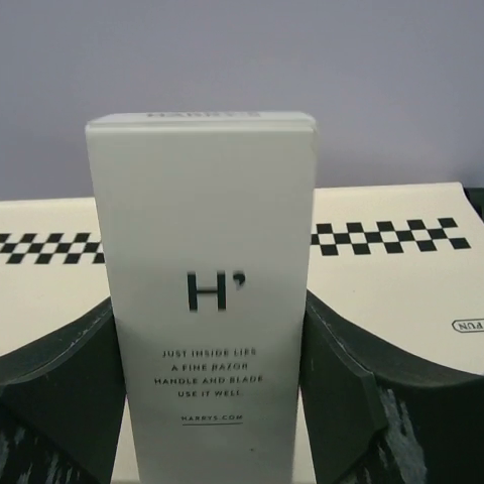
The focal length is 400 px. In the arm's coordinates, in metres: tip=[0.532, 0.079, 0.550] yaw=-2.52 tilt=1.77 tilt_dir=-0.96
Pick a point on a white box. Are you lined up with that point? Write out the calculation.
White box: at (202, 251)
Where the gripper would land if lowered straight down: (229, 423)
Gap right in the image ≈ 0.001 m
Gap up in the image ≈ -0.023 m (as if seen from straight overhead; perspective puts the point's pixel above the landing spot)
Image right, in the arm's axes = (cos(yaw), sin(yaw)) = (cos(-2.52), sin(-2.52)) = (-0.813, -0.582)
Image up, in the arm's axes = (-sin(yaw), cos(yaw)) = (0.582, -0.813)
Move = gap right · image right + gap up · image up = 0.001 · (-0.813, -0.582) + (-0.023) · (0.582, -0.813) = (-0.014, 0.018) m
New position = tip + move = (0.532, 0.079) + (-0.014, 0.018) = (0.518, 0.097) m
Length of the move = √((-0.014)² + 0.018²) = 0.023 m
Lined up (within 0.02 m)? 0.023 ≥ 0.02, so no
